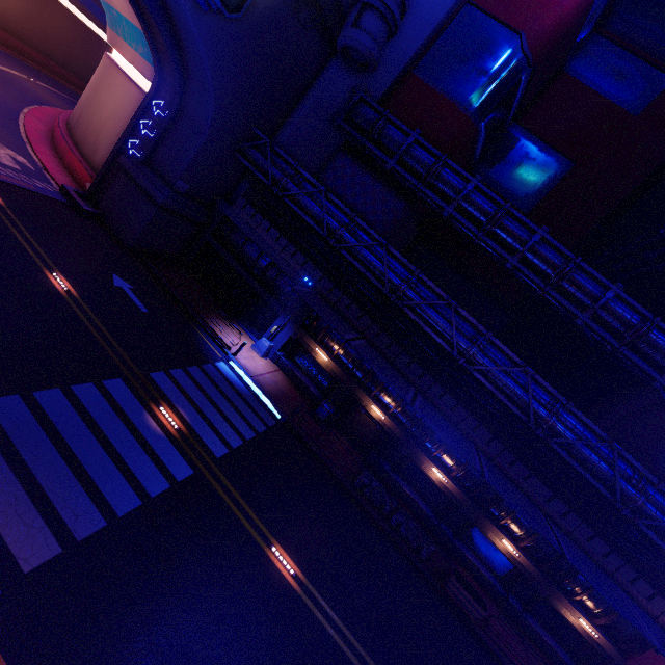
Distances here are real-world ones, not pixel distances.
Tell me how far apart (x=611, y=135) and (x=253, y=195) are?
2879 centimetres

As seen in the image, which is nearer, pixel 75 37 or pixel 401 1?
pixel 401 1

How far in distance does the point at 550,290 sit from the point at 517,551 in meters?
14.7

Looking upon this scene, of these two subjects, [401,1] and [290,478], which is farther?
[401,1]

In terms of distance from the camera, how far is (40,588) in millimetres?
6781

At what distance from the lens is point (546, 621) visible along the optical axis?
61.3 feet

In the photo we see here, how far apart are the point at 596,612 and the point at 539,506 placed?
606cm

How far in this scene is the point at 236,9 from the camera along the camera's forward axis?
15.2 m

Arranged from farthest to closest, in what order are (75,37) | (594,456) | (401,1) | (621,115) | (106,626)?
(75,37), (621,115), (401,1), (594,456), (106,626)

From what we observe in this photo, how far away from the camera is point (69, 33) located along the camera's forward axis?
42.8m

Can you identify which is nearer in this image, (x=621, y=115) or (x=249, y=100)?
(x=249, y=100)

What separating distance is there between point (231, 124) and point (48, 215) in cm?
1124

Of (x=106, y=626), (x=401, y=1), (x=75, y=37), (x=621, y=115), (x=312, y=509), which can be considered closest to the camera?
(x=106, y=626)

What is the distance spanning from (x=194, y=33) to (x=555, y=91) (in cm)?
2848

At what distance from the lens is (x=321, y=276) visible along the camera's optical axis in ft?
70.9

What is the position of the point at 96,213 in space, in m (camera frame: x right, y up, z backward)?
(-14.75, 7.42, -20.75)

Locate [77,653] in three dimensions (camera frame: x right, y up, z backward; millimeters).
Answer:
(-4960, -6233, -6465)

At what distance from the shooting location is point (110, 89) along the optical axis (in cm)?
2328

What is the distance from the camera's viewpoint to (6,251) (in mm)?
13391

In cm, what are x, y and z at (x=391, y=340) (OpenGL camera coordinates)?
(358, -47, -2025)

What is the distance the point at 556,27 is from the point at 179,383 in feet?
102

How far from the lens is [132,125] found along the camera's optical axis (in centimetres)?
2067

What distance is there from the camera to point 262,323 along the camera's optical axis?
23.5 metres
